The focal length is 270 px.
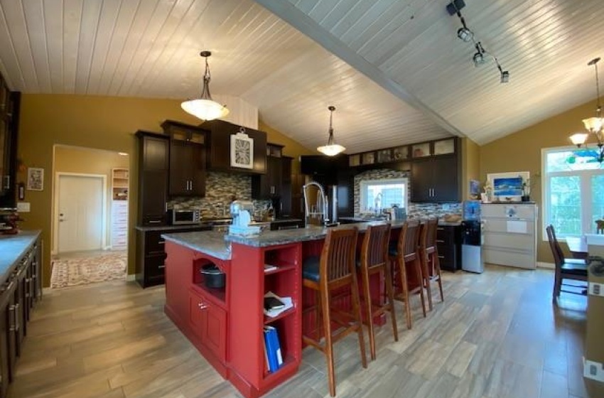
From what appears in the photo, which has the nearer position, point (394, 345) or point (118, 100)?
point (394, 345)

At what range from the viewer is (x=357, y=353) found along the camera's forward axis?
231cm

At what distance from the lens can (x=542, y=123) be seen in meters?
5.71

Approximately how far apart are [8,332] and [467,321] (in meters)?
3.84

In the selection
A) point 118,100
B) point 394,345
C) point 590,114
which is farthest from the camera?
point 590,114

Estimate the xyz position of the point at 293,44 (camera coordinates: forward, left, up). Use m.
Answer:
(3.42, 0.11, 1.92)

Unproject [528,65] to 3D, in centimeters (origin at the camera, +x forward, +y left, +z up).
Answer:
(363, -299, 176)

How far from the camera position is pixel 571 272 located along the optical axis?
3426 mm

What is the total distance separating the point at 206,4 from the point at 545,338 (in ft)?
14.1

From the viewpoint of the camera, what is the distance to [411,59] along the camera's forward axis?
300cm

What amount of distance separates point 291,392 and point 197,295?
1075 mm

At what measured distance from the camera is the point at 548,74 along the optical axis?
3.98m

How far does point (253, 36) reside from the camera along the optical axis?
3.03 metres

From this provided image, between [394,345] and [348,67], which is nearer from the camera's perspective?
[394,345]

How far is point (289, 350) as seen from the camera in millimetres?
2051

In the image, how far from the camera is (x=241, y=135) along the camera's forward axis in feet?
16.6

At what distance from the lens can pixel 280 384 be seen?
1903 mm

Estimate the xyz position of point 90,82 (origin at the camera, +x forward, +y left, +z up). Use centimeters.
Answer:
(360, 277, 152)

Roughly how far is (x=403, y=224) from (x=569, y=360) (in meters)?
1.66

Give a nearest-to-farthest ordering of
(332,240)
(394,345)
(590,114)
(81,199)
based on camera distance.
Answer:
(332,240)
(394,345)
(590,114)
(81,199)

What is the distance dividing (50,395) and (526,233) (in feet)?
23.0

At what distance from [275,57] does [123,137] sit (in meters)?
2.72
